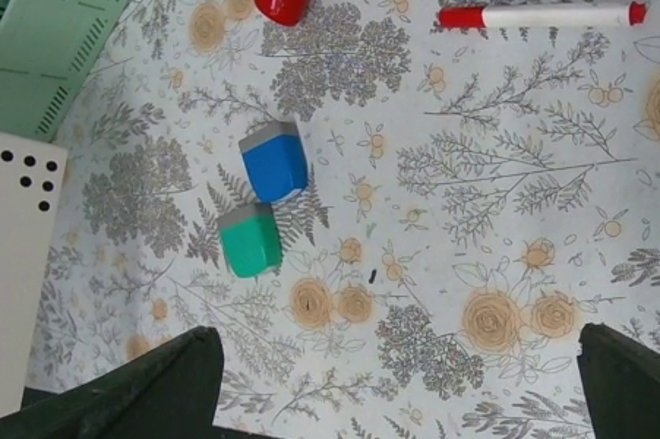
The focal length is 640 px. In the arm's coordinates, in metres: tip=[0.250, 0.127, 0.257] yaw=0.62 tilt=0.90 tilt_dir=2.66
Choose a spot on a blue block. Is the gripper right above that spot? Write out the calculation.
Blue block: pixel (274, 154)
Going straight down, the gripper lands at: (623, 253)
Offset right in the image: about -0.240 m
Offset up in the image: about 0.065 m
Image right, in the arm's axes = (cos(yaw), sin(yaw)) = (cos(0.62), sin(0.62)) = (0.814, 0.581)
Image up, in the arm's axes = (-sin(yaw), cos(yaw)) = (-0.581, 0.814)
Move = offset right * image right + offset up * image up = -0.240 * (0.814, 0.581) + 0.065 * (-0.581, 0.814) = (-0.233, -0.087) m
Goal = tip + move = (0.250, 0.127) + (-0.233, -0.087) = (0.017, 0.040) m
Distance to move = sqrt((-0.233)^2 + (-0.087)^2) = 0.249 m
Lined up (within 0.02 m)? 0.249 >= 0.02, so no
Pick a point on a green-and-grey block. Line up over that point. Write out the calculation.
Green-and-grey block: pixel (248, 226)
Going straight down, the gripper lands at: (623, 253)
Offset right in the image: about -0.270 m
Offset up in the image: about 0.013 m
Image right, in the arm's axes = (cos(yaw), sin(yaw)) = (cos(0.62), sin(0.62)) = (0.814, 0.581)
Image up, in the arm's axes = (-sin(yaw), cos(yaw)) = (-0.581, 0.814)
Move = offset right * image right + offset up * image up = -0.270 * (0.814, 0.581) + 0.013 * (-0.581, 0.814) = (-0.227, -0.146) m
Goal = tip + move = (0.250, 0.127) + (-0.227, -0.146) = (0.023, -0.019) m
Distance to move = sqrt((-0.227)^2 + (-0.146)^2) = 0.270 m
Lined up before moving (within 0.02 m)? 0.270 >= 0.02, so no
